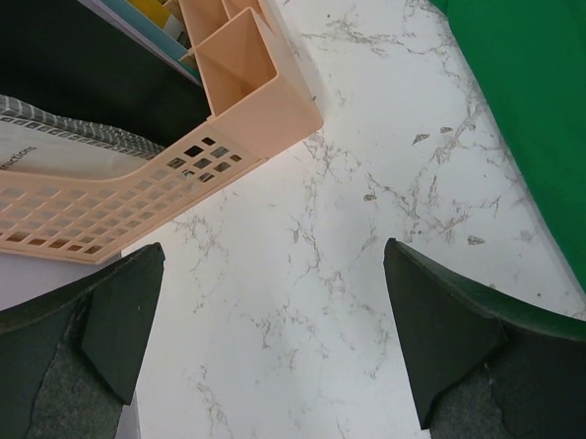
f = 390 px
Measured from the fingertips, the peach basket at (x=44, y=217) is 0.294 meters away.
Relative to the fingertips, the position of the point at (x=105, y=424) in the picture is lower.
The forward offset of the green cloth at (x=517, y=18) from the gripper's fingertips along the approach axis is 0.209 meters.
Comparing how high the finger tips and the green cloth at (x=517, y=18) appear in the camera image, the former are lower.
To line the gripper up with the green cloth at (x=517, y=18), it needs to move 0.183 meters to the right.
